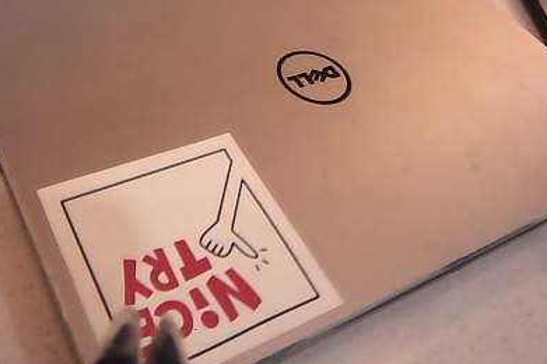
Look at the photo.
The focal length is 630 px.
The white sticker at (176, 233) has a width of 89 mm.
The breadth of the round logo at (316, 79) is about 40 mm.
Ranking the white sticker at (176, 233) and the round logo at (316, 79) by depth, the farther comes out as the round logo.
